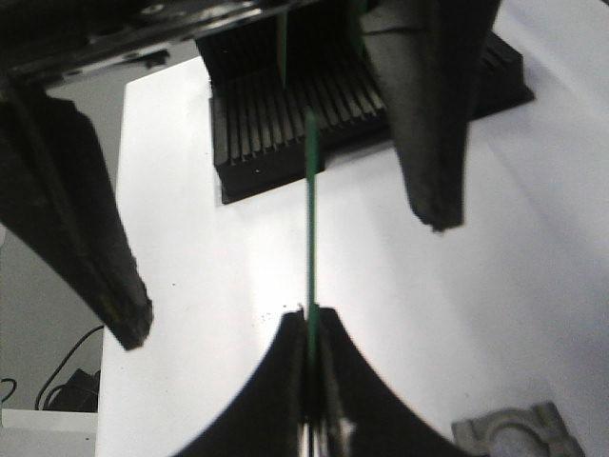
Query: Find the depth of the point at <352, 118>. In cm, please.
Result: 37.8 cm
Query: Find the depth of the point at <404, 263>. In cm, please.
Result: 32.0 cm
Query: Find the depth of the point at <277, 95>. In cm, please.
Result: 42.7 cm
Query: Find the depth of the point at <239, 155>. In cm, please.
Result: 38.1 cm
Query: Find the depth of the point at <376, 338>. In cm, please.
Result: 29.3 cm
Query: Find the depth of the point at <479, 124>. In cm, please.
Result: 38.0 cm
